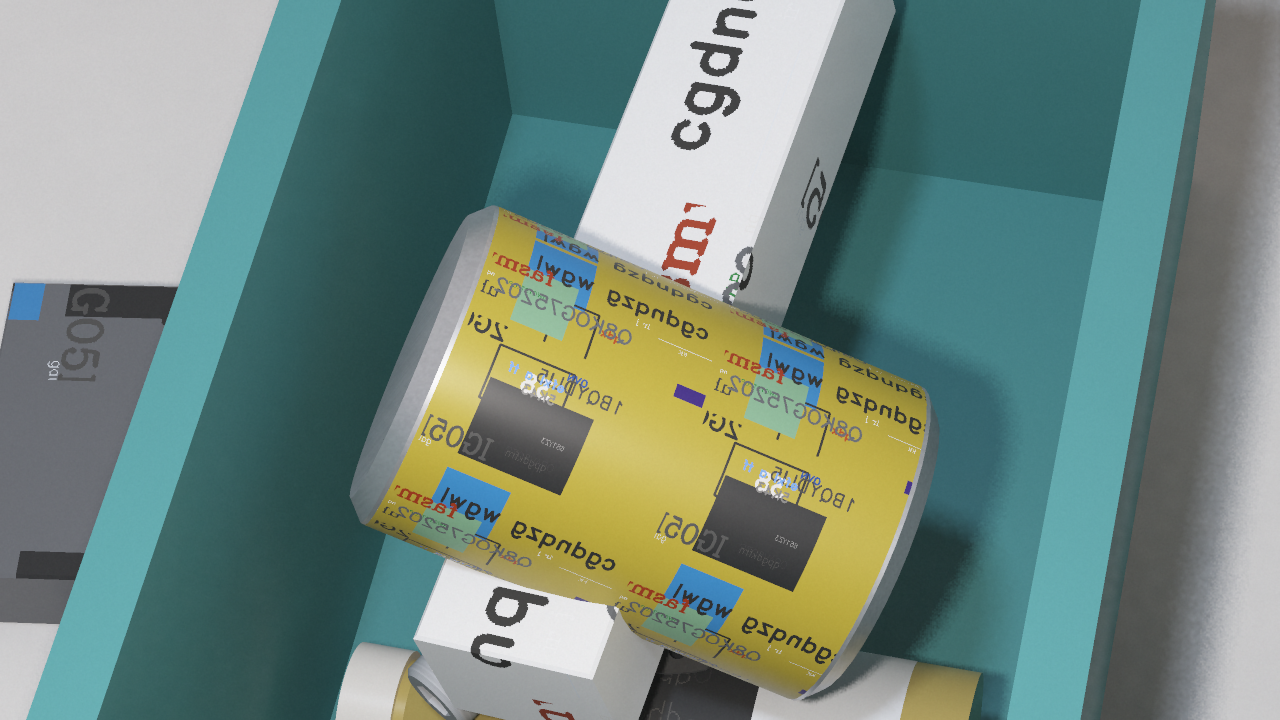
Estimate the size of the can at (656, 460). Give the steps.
Physical size ≈ 11.9 cm
Edge pixels: (400, 352), (903, 564)
Size in pixels = √((903 − 400)² + (564 − 352)²) = 546 px
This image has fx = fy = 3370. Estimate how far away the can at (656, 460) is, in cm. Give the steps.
Distance from the camera = focal length × physical size / size in pixels = 3370 × 11.9 / 546 = 73.4 cm
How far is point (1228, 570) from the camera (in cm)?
84.8
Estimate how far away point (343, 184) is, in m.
0.77
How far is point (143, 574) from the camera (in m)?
0.67
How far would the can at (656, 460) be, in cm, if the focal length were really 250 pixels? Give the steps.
Distance from the camera = focal length × physical size / size in pixels = 250 × 11.9 / 546 = 5.4 cm
